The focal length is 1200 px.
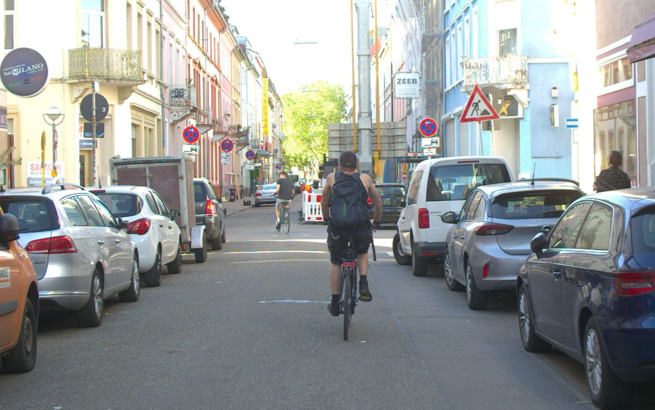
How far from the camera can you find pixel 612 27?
2305 centimetres

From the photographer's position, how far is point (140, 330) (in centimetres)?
1255

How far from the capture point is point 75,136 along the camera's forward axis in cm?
3845

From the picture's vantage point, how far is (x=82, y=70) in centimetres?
3845

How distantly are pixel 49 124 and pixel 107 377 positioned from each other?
3010 centimetres

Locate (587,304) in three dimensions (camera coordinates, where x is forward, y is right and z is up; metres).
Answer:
(7.73, 1.67, -0.63)

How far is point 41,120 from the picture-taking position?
38.5 metres

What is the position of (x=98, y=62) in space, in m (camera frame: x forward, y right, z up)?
(37.80, -7.22, 4.45)

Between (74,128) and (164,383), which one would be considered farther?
(74,128)

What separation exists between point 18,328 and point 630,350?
4433 millimetres

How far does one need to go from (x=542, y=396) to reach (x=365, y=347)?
267 cm

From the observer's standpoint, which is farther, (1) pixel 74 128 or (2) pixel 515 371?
(1) pixel 74 128

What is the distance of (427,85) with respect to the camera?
51.3 m

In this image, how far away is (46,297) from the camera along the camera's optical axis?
9.91 metres

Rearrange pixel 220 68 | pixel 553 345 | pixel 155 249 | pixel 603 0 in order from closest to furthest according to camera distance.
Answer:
pixel 553 345 → pixel 155 249 → pixel 603 0 → pixel 220 68

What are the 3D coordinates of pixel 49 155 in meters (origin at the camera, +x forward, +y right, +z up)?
(38.49, -8.88, 1.57)

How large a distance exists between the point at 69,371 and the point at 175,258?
27.7ft

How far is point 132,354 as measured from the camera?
10.7 m

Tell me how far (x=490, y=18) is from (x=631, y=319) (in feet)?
111

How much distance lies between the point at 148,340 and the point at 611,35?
14.3 m

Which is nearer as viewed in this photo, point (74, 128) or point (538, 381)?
point (538, 381)

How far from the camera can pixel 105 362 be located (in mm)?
10212

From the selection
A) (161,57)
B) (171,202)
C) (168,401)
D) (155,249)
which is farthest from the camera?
(161,57)
